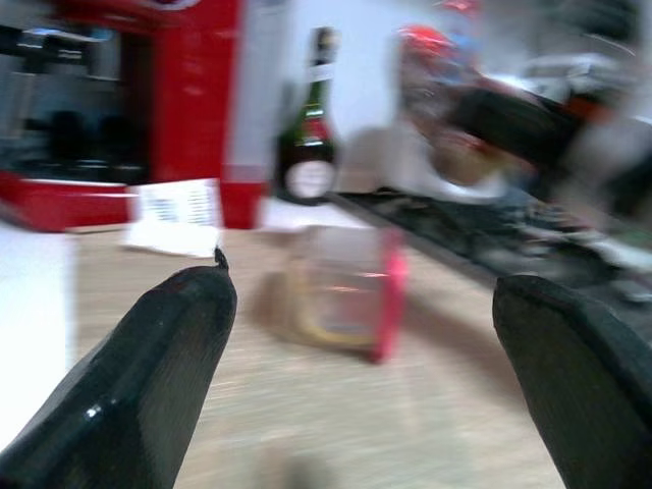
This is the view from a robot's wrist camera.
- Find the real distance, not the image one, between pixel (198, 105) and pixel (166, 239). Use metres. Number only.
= 0.129
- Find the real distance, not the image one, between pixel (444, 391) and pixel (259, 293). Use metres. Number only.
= 0.139
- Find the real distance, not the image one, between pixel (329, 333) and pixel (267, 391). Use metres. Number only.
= 0.052
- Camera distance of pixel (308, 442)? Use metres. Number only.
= 0.168
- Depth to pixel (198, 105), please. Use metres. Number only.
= 0.381
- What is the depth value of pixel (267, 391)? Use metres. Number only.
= 0.194
